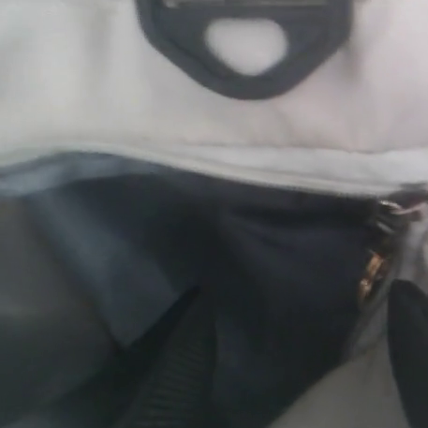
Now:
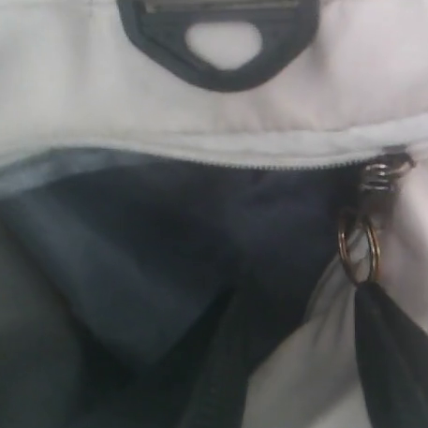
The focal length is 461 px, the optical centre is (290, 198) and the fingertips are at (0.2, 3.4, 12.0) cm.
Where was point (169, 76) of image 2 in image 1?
[186, 79]
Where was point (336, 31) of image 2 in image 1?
[373, 33]
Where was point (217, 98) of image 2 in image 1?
[237, 107]
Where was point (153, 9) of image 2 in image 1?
[174, 4]
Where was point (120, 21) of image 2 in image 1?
[136, 16]
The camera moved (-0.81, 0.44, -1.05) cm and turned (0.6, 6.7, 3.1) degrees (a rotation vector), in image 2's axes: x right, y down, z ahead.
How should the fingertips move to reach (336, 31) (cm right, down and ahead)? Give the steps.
Same point in image 1: (373, 33)
Lens distortion: small
With the camera's turn undone = (373, 33) rotated by (-0.6, -6.7, -3.1) degrees = (309, 38)
Shift in x = 309 - 336 = -27 px
Pixels from centre = 309 - 290 = 19 px
Depth = (focal length * move right - pixels from centre * move ahead) / shift = (461 * (-0.81) - 19 * (-1.05)) / (-27) = (-373.41 - (-19.95)) / (-27) = -353.46 / (-27) = 13.1 cm
Right of the camera = (x - centre x) * depth / focal length = (336 - 290) * 13.1 / 461 = 1.3 cm
Down from the camera = (y - centre y) * depth / focal length = (31 - 198) * 13.1 / 461 = -4.7 cm
From the fingertips = (right, down, depth) - fingertips = (1.3, -4.7, 13.1) - (0.2, 3.4, 12.0) = (1.1, -8.1, 1.1) cm
Between the fingers? no
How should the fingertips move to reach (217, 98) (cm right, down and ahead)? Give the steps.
Same point in image 1: (237, 107)
Lens distortion: small
With the camera's turn undone = (237, 107) rotated by (-0.6, -6.7, -3.1) degrees = (177, 115)
Shift in x = 177 - 217 = -40 px
Pixels from centre = 177 - 290 = -113 px
Depth = (focal length * move right - pixels from centre * move ahead) / shift = (461 * (-0.81) - (-113) * (-1.05)) / (-40) = (-373.41 - 118.65) / (-40) = -492.06 / (-40) = 12.3 cm
Right of the camera = (x - centre x) * depth / focal length = (217 - 290) * 12.3 / 461 = -1.9 cm
Down from the camera = (y - centre y) * depth / focal length = (98 - 198) * 12.3 / 461 = -2.7 cm
From the fingertips = (right, down, depth) - fingertips = (-1.9, -2.7, 12.3) - (0.2, 3.4, 12.0) = (-2.1, -6.1, 0.3) cm
Between the fingers? no
